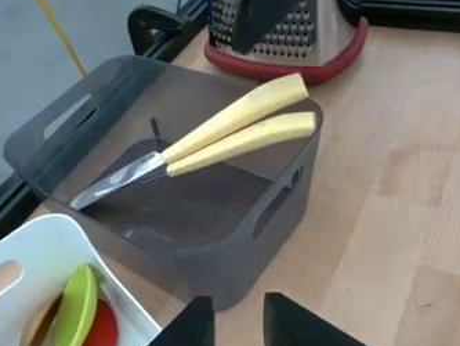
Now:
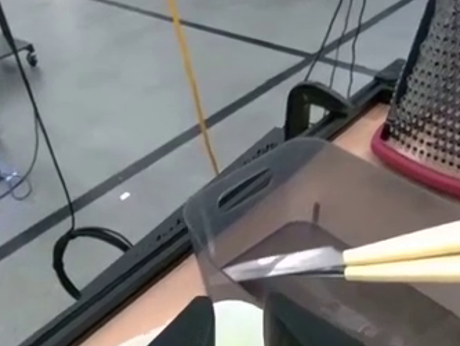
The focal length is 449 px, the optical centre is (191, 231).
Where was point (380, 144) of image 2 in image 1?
[211, 51]
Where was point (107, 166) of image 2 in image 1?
hidden
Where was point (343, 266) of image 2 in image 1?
[165, 165]
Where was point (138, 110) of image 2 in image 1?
[40, 84]
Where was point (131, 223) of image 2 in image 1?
hidden
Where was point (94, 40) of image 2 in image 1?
out of view
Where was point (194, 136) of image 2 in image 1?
hidden
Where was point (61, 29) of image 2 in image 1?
out of view
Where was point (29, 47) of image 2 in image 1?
out of view
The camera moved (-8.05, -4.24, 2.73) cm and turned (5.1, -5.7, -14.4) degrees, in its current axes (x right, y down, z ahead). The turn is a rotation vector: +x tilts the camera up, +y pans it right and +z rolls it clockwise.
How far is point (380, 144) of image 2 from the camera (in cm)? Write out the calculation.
Same point in image 1: (211, 51)
Lens distortion: small
With the camera's turn undone = (211, 51) rotated by (-5.1, 5.7, 14.4) degrees = (293, 109)
Parallax in x = 293 - 380 = -87 px
Pixels from centre = 293 - 191 = 102 px
Depth = (focal length × move right - pixels from centre × move ahead) / parallax = (449 × (-8.05) - 102 × 2.73) / (-87) = (-3614.45 - 278.46) / (-87) = -3892.91 / (-87) = 44.7 cm
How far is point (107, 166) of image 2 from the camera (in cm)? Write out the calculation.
Same point in image 1: hidden, so can't triangulate
Depth by eye ≈ 202.9 cm
